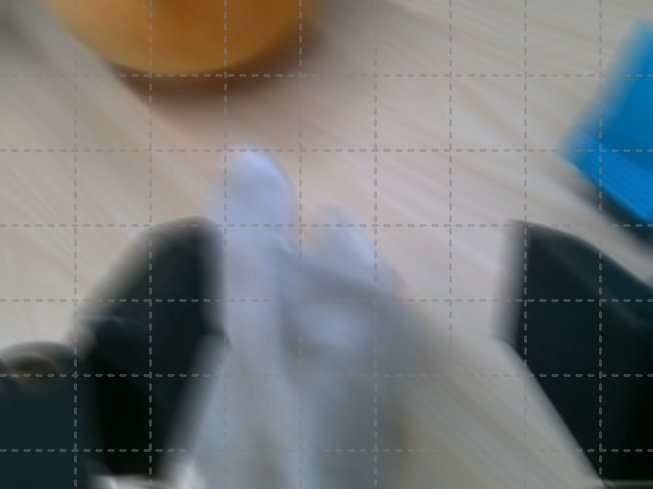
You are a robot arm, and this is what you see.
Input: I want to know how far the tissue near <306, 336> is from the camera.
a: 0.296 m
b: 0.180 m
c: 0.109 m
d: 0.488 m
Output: c
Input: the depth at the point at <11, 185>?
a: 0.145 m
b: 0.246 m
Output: b
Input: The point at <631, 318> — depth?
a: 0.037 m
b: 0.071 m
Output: b
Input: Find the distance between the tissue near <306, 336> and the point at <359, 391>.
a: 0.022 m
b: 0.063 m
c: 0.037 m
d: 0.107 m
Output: a
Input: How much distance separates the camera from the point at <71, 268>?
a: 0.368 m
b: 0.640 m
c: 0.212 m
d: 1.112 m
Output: c
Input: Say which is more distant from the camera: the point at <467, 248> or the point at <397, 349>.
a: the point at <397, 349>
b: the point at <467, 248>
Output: b
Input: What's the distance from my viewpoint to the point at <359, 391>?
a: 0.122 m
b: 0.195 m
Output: a
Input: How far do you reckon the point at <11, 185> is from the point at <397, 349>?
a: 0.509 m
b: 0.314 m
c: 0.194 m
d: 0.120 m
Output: c
